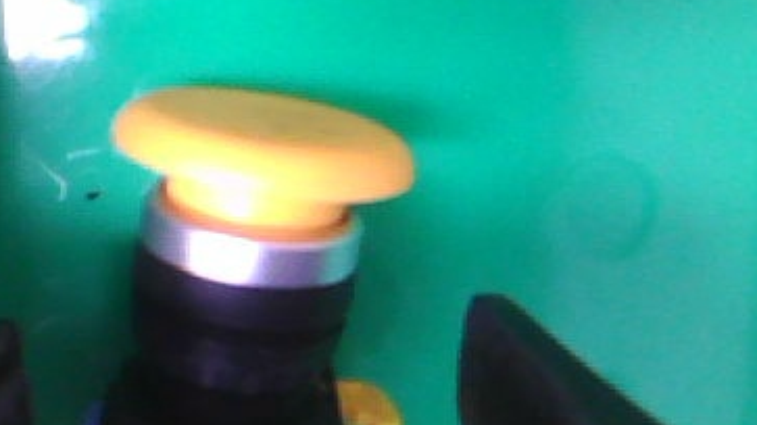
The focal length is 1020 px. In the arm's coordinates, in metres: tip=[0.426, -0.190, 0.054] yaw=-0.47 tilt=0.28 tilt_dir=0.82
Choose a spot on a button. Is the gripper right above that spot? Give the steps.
Button: pixel (263, 153)
Going straight down, the gripper lands at: (256, 370)
Gap right in the picture: about 0.002 m
Gap up in the picture: about 0.027 m
Picture right, in the arm's axes = (cos(yaw), sin(yaw)) = (cos(-0.47), sin(-0.47)) = (0.892, -0.453)
Picture up, in the arm's axes = (-sin(yaw), cos(yaw)) = (0.453, 0.892)
Move = gap right * picture right + gap up * picture up = 0.002 * (0.892, -0.453) + 0.027 * (0.453, 0.892) = (0.014, 0.023) m
New position = tip + move = (0.426, -0.190) + (0.014, 0.023) = (0.440, -0.167) m
Distance to move = sqrt(0.014^2 + 0.023^2) = 0.027 m
Lined up (within 0.02 m)? 0.027 >= 0.02, so no
